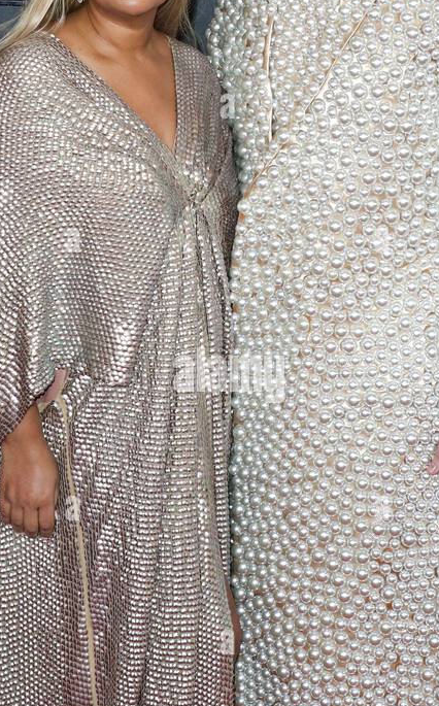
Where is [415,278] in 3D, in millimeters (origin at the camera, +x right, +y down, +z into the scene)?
(272, -103, 2199)

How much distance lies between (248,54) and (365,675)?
0.92 metres

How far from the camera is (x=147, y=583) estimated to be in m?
2.21

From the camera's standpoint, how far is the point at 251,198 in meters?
2.23

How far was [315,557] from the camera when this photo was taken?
2.29 meters

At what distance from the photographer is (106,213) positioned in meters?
2.11

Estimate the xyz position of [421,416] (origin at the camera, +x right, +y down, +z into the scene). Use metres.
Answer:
(0.29, 0.09, 2.23)

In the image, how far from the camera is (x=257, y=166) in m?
2.25

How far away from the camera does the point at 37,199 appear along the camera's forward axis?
2.09m

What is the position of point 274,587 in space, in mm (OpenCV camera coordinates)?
(82, 348, 2332)

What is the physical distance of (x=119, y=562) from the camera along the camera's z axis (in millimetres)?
2230

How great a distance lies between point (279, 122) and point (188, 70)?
16 cm

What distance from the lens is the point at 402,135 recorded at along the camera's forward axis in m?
2.17

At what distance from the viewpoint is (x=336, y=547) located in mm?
2276

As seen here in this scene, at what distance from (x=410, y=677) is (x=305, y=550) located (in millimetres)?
242

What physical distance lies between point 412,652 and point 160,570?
39 cm

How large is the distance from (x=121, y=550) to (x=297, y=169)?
23.2 inches

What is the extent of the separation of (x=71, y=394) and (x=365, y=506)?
0.45 m
